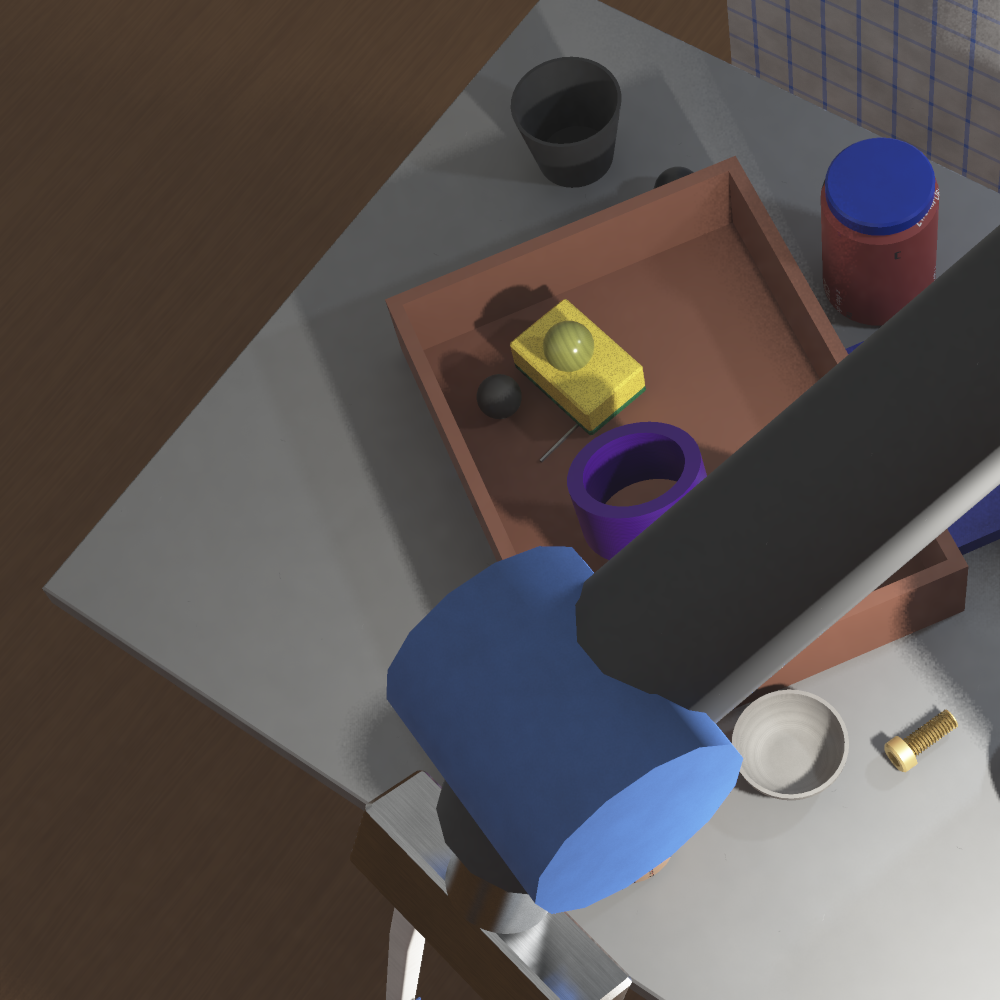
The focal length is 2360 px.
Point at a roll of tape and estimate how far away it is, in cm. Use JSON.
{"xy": [625, 468], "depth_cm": 175.7}
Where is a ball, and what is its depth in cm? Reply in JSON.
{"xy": [499, 396], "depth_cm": 183.7}
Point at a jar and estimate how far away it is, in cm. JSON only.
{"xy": [878, 228], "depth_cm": 174.2}
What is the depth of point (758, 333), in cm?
187.0
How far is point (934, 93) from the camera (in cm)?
232.4
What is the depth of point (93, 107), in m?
2.929
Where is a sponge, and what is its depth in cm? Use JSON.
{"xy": [584, 386], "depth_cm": 182.4}
